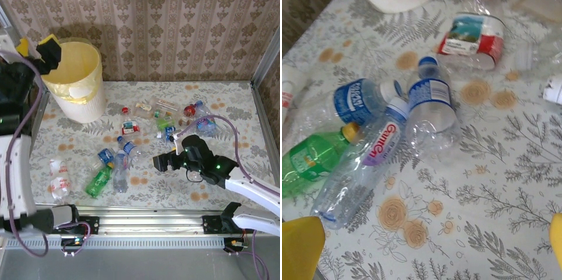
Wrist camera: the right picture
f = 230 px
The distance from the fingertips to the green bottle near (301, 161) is 27.4 cm.
